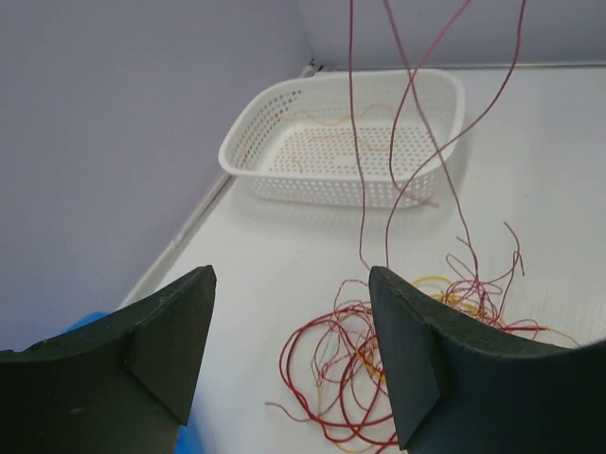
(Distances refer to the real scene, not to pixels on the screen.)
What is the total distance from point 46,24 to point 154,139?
18.6cm

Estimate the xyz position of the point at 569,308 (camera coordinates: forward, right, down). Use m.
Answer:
(0.381, 0.274, 0.080)

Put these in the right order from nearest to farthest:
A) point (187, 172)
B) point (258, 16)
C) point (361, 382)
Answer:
point (361, 382) < point (187, 172) < point (258, 16)

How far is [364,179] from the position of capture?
0.460 metres

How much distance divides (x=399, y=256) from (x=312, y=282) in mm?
117

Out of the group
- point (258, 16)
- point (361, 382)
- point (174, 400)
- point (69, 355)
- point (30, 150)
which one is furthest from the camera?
point (258, 16)

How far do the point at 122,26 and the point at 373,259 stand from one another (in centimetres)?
45.3

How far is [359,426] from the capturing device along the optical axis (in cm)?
36.7

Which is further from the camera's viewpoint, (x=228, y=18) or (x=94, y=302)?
(x=228, y=18)

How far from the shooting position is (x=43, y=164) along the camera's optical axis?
17.36 inches

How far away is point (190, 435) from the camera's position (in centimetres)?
38.3

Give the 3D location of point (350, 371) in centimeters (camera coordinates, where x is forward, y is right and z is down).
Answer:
(40.4, 4.9, 15.2)

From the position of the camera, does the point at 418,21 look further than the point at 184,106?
Yes

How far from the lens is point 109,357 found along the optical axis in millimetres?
71

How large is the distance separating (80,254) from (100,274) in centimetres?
4.4

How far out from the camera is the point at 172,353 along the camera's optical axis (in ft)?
0.336

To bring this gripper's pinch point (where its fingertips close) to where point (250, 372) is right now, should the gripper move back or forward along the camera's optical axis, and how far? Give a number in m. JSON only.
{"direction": "forward", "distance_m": 0.288}

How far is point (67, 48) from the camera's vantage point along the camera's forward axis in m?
0.437

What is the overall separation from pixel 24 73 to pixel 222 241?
31.9cm

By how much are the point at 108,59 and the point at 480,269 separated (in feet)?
1.770

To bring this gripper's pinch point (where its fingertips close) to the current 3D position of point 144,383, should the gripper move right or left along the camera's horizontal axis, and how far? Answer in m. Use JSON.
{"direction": "left", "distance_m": 0.031}

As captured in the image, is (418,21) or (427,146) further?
(418,21)

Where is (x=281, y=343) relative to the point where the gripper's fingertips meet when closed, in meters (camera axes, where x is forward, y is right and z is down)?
(0.299, -0.023, 0.119)

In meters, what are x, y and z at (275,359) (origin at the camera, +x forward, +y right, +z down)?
(0.438, -0.036, 0.151)

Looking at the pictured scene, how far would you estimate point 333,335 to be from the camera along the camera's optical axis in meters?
0.436

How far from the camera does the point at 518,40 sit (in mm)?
648

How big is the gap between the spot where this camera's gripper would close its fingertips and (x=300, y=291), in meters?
0.344
